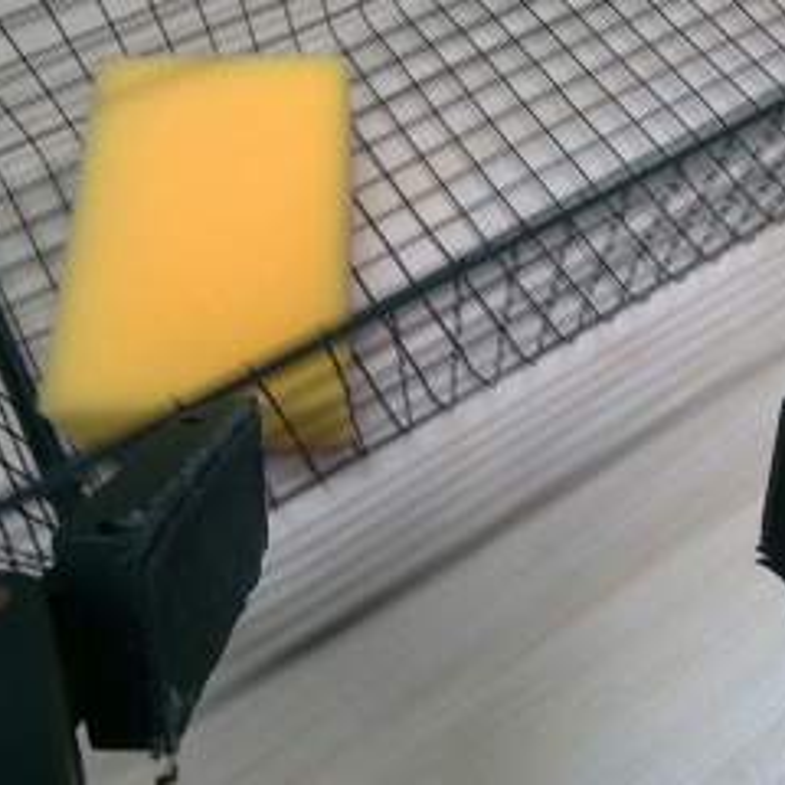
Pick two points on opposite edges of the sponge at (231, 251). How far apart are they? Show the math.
Actual span ≈ 7.0 cm
Edges: (67, 251), (348, 251)
Span in pixels = 348 - 67 = 281 px
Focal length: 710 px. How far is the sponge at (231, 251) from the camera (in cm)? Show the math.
Distance from the camera = focal length × actual span / span in pixels = 710 × 7.0 / 281 = 17.7 cm
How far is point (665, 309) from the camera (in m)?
0.211
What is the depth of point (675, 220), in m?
0.220
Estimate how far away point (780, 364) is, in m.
0.205
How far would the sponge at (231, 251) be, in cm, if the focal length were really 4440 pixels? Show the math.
Distance from the camera = focal length × actual span / span in pixels = 4440 × 7.0 / 281 = 110.6 cm
